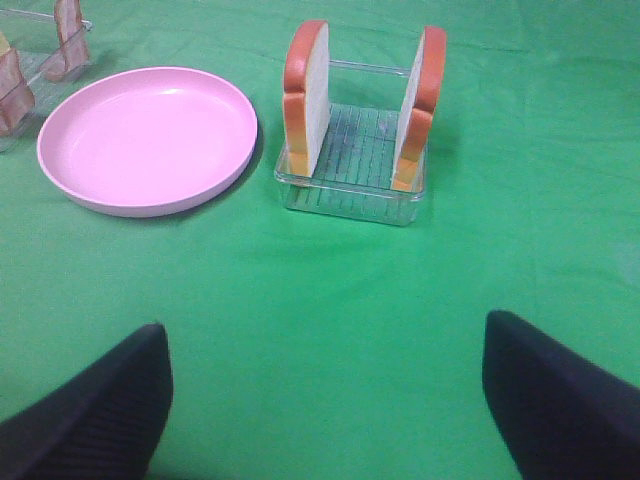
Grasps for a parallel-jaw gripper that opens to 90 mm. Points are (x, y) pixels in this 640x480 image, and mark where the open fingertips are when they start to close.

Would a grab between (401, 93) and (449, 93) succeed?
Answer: Yes

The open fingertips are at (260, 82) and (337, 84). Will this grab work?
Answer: Yes

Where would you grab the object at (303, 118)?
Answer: [[276, 74], [326, 80]]

